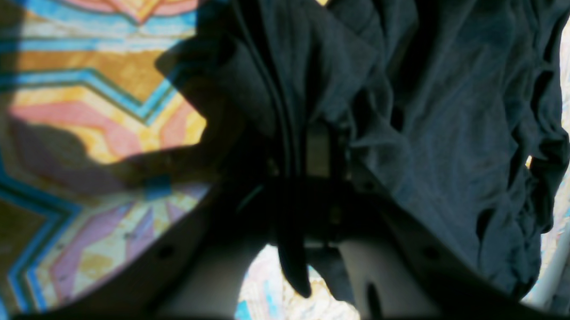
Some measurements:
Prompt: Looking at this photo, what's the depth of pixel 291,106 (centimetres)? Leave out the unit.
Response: 10

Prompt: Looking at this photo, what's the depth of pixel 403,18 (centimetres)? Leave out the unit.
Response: 13

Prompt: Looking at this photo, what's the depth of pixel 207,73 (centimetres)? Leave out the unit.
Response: 9

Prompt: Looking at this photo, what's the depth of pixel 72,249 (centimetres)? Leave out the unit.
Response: 9

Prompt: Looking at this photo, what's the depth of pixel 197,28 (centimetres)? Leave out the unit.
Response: 9

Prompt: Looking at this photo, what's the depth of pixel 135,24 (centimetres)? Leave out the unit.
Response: 8

